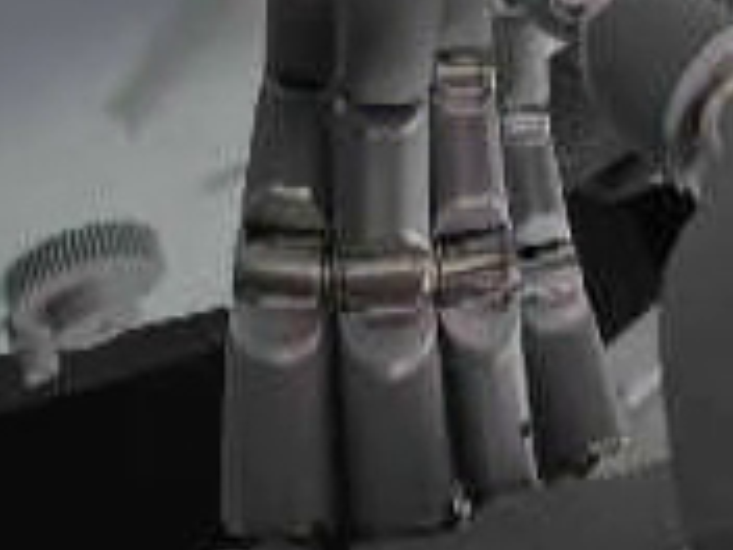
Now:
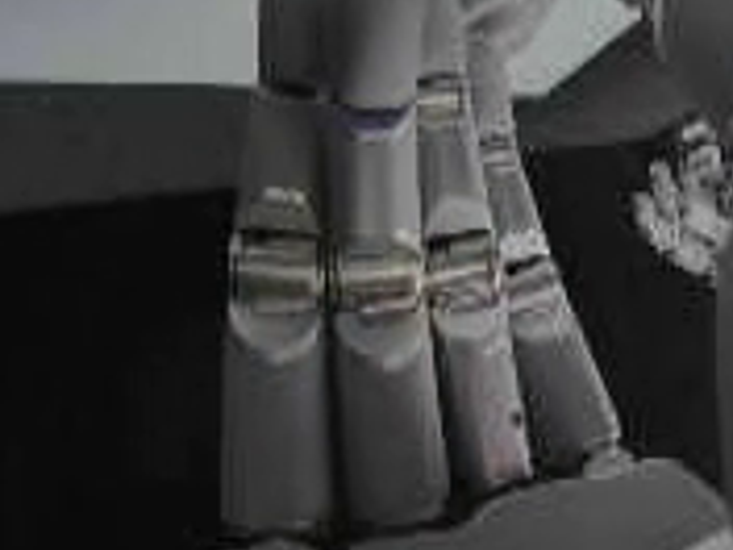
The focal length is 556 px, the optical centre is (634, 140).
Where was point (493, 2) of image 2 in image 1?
[63, 280]
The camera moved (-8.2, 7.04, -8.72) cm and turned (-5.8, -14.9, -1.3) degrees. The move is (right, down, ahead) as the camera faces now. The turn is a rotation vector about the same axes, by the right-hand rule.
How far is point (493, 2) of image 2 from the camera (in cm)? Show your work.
In image 1: (63, 280)
Lens distortion: too large to triangulate
Depth by eye ≈ 25.5 cm
